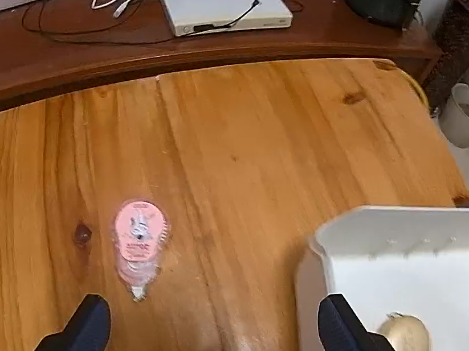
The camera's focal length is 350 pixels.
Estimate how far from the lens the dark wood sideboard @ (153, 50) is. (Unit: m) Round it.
About 0.78 m
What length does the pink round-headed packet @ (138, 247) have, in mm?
About 67 mm
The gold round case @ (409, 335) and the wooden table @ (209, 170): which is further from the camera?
The wooden table
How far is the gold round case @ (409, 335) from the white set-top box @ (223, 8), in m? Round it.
About 0.86 m
